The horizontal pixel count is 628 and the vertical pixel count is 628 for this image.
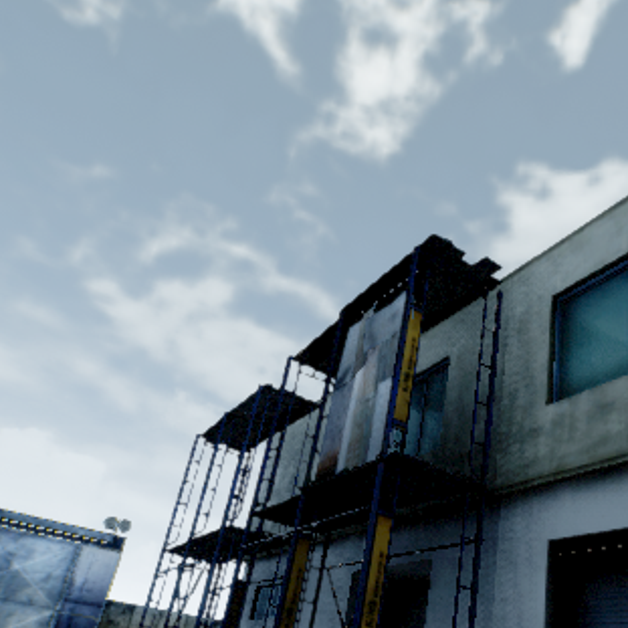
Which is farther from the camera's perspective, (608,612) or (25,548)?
(25,548)

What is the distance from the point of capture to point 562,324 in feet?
39.3

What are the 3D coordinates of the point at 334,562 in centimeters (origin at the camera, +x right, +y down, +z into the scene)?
(62, 670, 1670)

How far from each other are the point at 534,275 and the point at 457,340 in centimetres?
265

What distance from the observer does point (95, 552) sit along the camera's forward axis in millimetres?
29172

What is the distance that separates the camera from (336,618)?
15.4m

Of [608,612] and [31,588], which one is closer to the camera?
[608,612]

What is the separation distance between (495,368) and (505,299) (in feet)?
8.06

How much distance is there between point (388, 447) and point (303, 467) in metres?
11.2

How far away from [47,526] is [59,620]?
4.04 meters

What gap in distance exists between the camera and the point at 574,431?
10189 millimetres

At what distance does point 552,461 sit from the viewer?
34.1ft

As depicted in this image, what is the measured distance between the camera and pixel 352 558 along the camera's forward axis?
15.9 meters

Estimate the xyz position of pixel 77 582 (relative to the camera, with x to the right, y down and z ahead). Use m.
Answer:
(-9.91, 11.75, 28.41)

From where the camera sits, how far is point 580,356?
11.1 m

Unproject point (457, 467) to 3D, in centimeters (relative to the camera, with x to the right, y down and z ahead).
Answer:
(305, 326, 1293)

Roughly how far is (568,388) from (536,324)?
69.5 inches

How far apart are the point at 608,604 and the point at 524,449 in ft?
10.3

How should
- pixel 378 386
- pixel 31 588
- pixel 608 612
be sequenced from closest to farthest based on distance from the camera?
1. pixel 608 612
2. pixel 378 386
3. pixel 31 588

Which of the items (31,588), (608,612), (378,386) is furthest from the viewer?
(31,588)

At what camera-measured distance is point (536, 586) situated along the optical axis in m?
9.75

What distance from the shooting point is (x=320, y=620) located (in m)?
16.1
